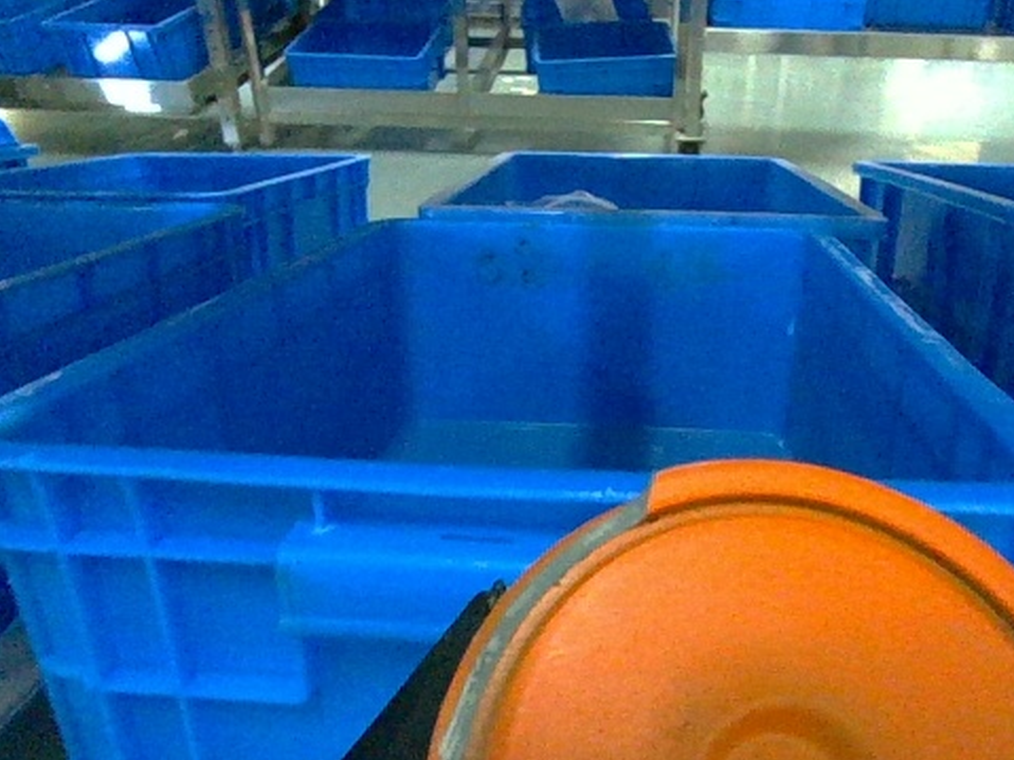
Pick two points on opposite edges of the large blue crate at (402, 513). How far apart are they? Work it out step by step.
True size ≈ 34.1 cm
Endpoints: (37, 645), (924, 326)
Size in the image = √((924 − 37)² + (645 − 326)²) = 943 px
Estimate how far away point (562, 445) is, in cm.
62.0
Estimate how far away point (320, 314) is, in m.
0.486
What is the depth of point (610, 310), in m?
0.619
